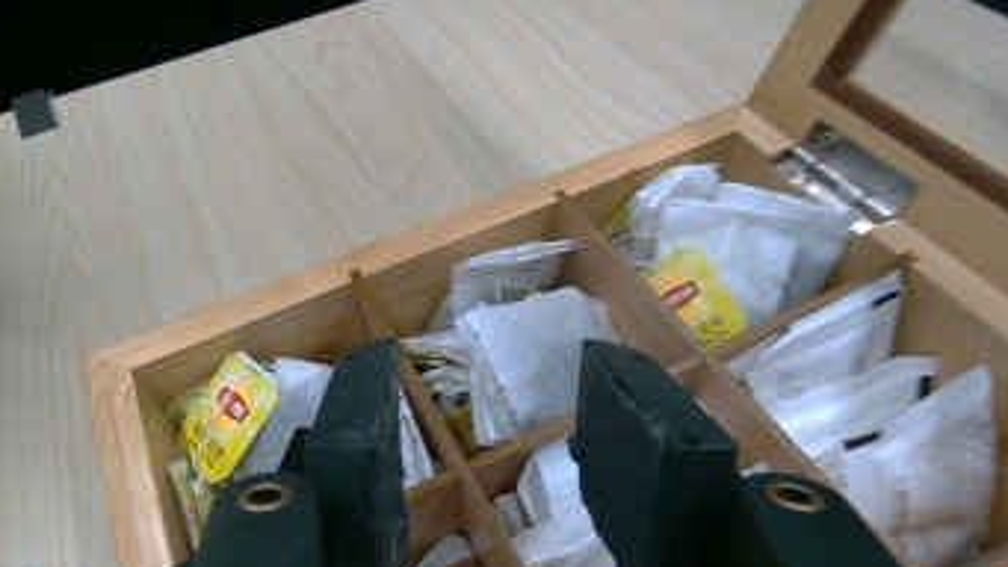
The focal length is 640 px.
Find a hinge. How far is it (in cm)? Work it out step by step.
Location: (840, 175)
Endpoints: (795, 145), (896, 212)
Apparent size = sqrt((896 - 795)**2 + (212 - 145)**2) = 121 px
Actual size ~ 3.7 cm
Distance = focal length * actual size / apparent size = 640 * 3.7 / 121 = 19.6 cm
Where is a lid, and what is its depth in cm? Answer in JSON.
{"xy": [920, 72], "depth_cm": 34.5}
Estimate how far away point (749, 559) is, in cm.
6.4
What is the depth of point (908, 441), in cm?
15.9
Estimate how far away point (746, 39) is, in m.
0.375
